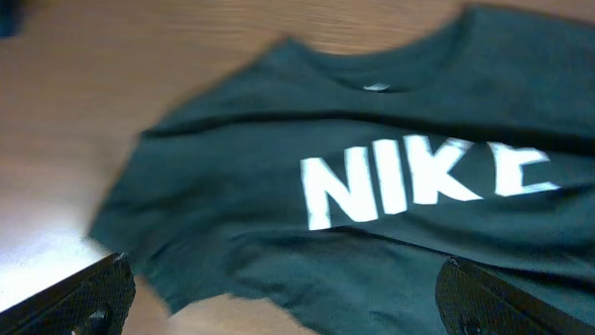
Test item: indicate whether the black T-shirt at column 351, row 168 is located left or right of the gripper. Right, no doubt.
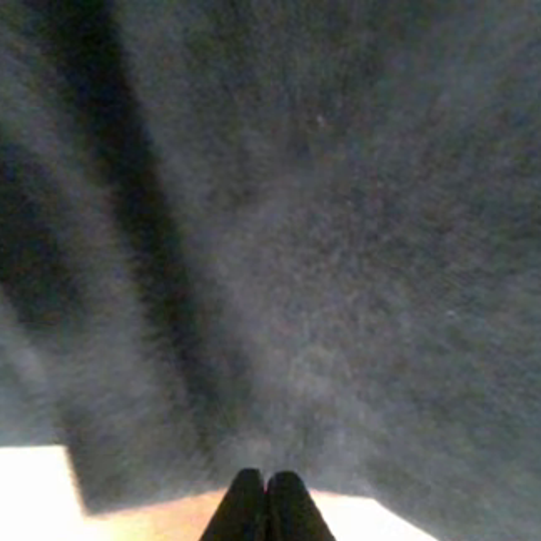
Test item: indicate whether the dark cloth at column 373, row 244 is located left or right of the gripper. Right, no doubt.
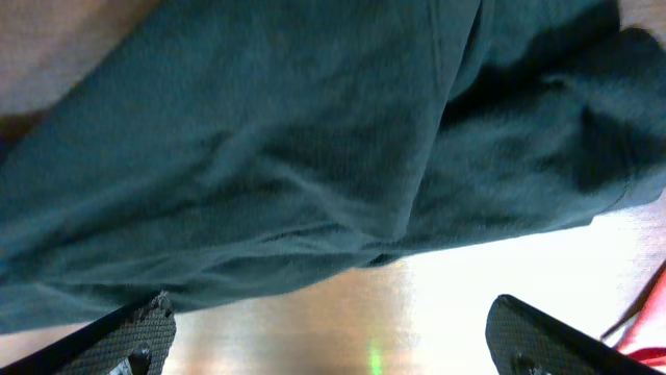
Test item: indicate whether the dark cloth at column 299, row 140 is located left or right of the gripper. Left, no doubt.
